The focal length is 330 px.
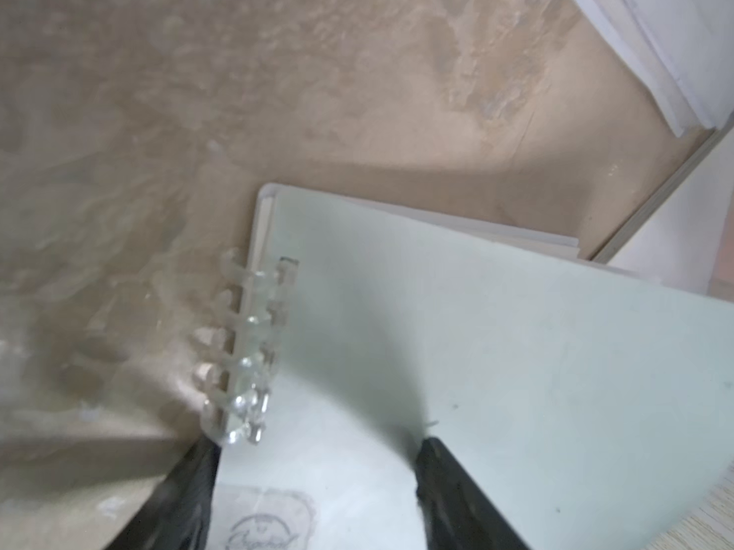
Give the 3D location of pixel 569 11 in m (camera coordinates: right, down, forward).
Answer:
(0.058, -0.072, 0.105)

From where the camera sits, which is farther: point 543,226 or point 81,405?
point 543,226

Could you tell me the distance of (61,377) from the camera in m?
0.061

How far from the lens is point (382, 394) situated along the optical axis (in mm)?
95

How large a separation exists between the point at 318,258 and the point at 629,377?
12.5cm

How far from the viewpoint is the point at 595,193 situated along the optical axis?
0.496 ft

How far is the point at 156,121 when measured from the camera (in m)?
0.056

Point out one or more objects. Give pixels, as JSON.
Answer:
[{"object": "clear plastic binding rings", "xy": [242, 348]}]

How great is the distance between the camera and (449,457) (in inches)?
3.48

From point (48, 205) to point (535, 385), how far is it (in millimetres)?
135

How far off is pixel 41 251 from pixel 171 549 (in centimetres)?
5.6

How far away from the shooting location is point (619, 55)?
0.409 feet

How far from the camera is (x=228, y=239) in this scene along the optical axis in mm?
71

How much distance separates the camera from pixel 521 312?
0.106 m

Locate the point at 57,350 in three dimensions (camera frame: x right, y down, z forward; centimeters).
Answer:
(-6.2, 1.4, 5.9)

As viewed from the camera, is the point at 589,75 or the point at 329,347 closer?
the point at 329,347

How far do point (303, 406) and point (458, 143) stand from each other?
81mm
